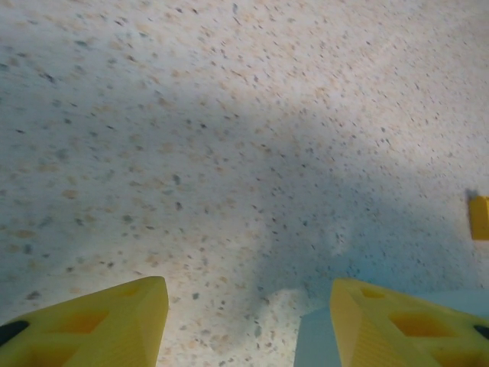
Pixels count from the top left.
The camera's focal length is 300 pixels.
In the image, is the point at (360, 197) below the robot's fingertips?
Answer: No.
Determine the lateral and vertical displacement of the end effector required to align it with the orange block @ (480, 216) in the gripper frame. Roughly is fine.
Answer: 0.22 meters to the right, then 0.08 meters down.
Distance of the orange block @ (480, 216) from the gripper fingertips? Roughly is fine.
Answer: 0.29 meters.
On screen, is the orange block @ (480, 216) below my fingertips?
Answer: No.
